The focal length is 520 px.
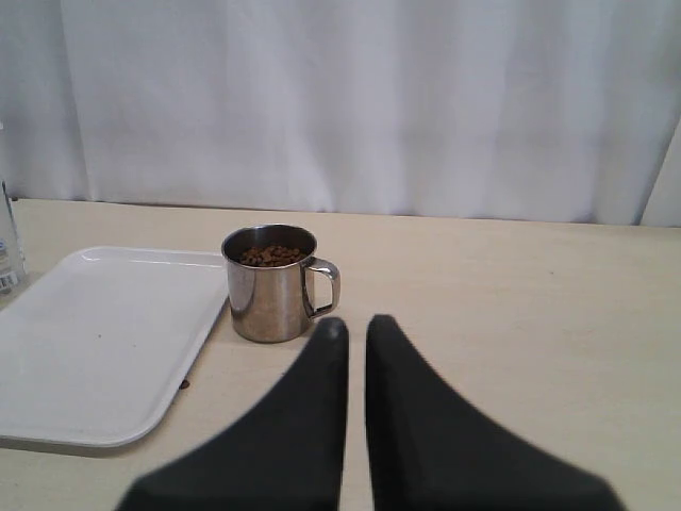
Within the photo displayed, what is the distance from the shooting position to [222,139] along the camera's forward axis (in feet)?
2.296

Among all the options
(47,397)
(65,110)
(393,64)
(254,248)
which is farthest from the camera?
(65,110)

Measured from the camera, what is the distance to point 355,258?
24.22 inches

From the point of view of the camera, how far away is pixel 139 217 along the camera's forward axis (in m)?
0.713

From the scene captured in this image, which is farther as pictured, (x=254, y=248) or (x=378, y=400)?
(x=254, y=248)

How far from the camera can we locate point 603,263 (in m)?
0.613

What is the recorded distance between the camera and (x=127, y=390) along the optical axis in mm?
414

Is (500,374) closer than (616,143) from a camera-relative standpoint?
Yes

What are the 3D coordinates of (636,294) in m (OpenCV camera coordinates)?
(0.312, 0.062, 0.555)

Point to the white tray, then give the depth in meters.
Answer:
(96, 341), 0.468 meters

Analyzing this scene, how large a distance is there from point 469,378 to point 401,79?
372 millimetres

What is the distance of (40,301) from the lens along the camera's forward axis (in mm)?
522

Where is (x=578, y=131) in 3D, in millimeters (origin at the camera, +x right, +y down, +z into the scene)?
(294, -127, 650)

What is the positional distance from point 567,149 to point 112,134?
0.595 meters

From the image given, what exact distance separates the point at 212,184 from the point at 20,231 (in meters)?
0.243

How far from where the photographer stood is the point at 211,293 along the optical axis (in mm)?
541

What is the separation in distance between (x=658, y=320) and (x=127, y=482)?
1.582 feet

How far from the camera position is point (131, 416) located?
1.278ft
